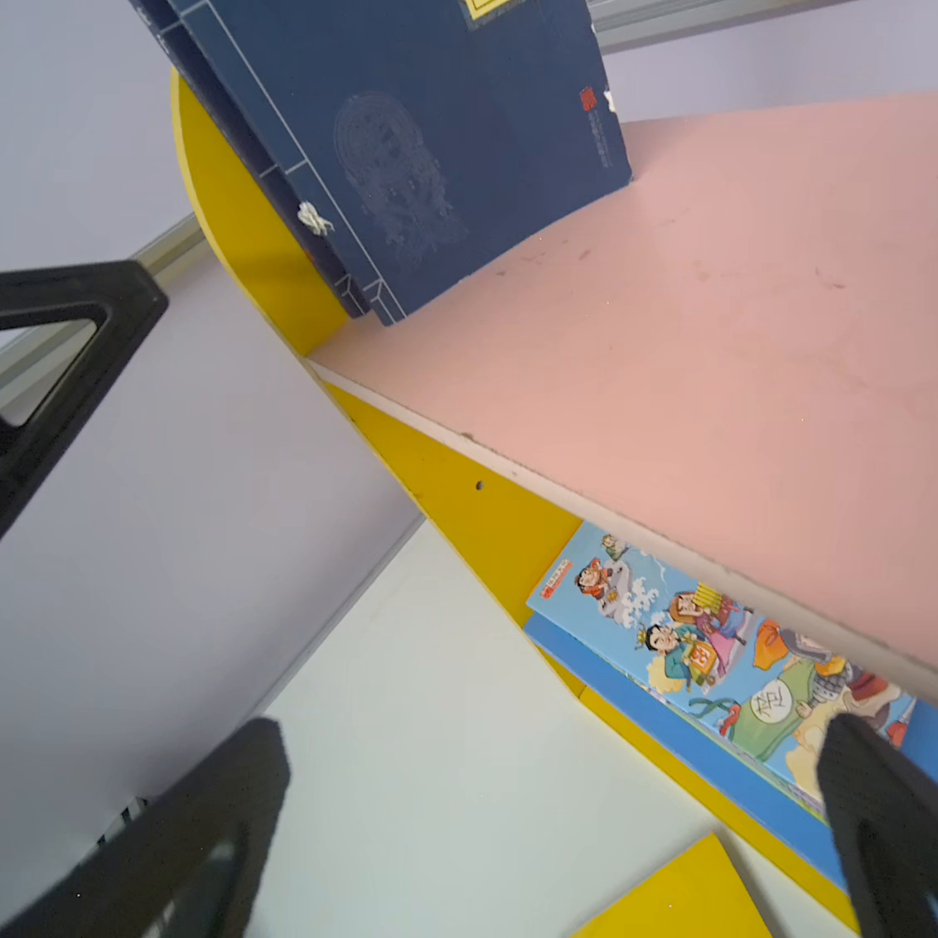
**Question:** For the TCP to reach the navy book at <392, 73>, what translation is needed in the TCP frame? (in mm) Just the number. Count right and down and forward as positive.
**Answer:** -58, -107, 179

